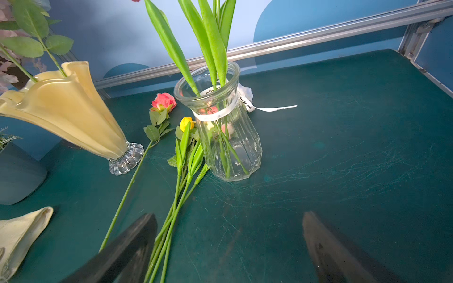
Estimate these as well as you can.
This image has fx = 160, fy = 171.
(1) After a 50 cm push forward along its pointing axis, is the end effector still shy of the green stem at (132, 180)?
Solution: no
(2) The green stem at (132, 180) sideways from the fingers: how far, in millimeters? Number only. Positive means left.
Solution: 226
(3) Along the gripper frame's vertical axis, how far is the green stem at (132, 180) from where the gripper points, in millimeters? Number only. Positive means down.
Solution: 172
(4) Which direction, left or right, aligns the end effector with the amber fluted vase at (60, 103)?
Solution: left
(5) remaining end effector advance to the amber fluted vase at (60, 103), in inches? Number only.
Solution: 7.9
